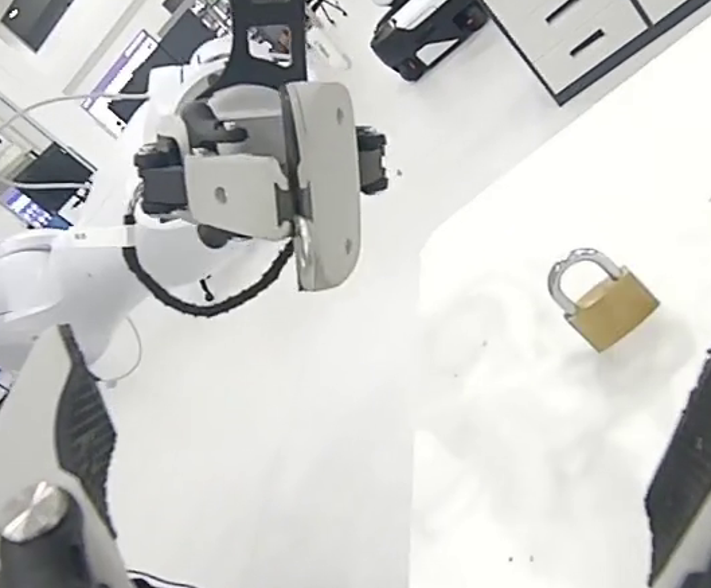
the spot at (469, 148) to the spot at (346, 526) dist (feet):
5
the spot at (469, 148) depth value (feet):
8
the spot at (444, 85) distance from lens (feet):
11
